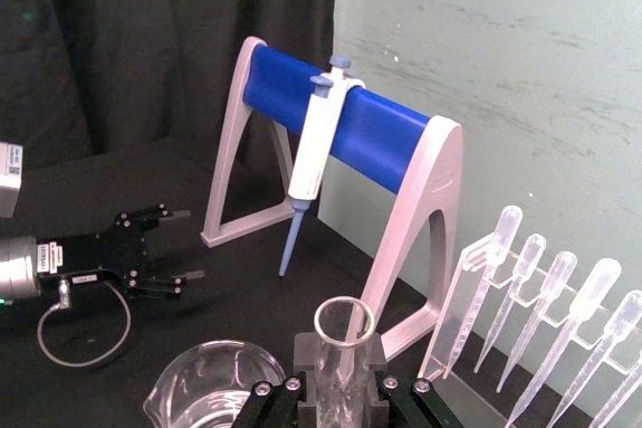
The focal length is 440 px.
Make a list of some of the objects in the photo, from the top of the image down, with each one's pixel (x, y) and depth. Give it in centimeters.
- white and blue micropipette: [327, 98]; 39.5 cm
- blue and white pipette stand: [414, 157]; 35.1 cm
- white and blue micropipette: [498, 247]; 34.1 cm
- white and blue micropipette: [533, 250]; 31.5 cm
- white and blue micropipette: [563, 265]; 30.1 cm

